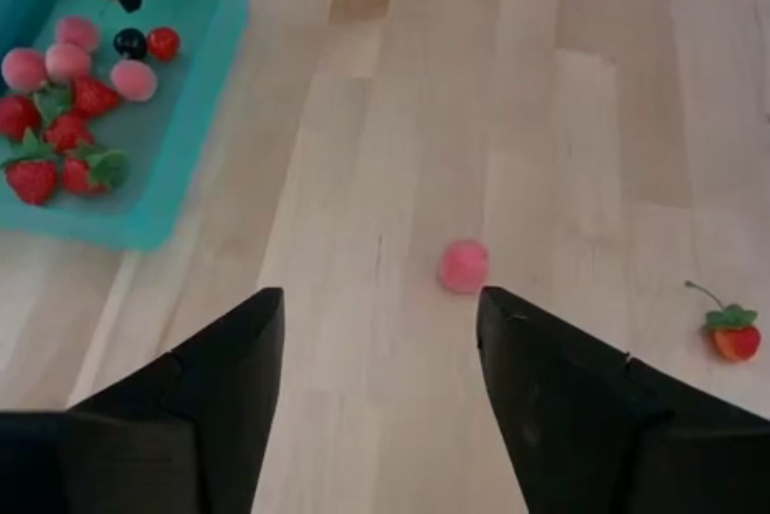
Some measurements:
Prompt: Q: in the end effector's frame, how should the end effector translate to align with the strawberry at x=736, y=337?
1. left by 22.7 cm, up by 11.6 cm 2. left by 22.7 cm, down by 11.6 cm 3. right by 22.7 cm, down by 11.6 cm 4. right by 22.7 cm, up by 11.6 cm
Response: 3. right by 22.7 cm, down by 11.6 cm

